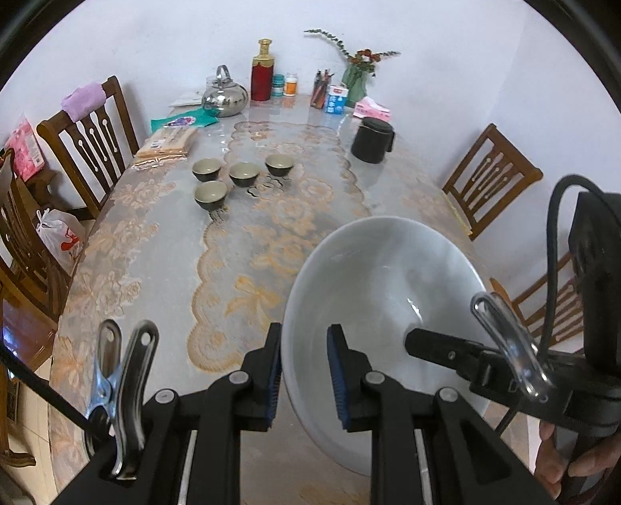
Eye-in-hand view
Query: Identify the one closer to the camera: pixel (143, 190) or pixel (386, 172).
Result: pixel (143, 190)
Query: is pixel (370, 176) further away than 26 cm from cam
Result: yes
Query: If I drew a straight line from pixel (370, 176) to pixel (143, 190), how long would it be, in cm? Just the number.
Result: 51.7
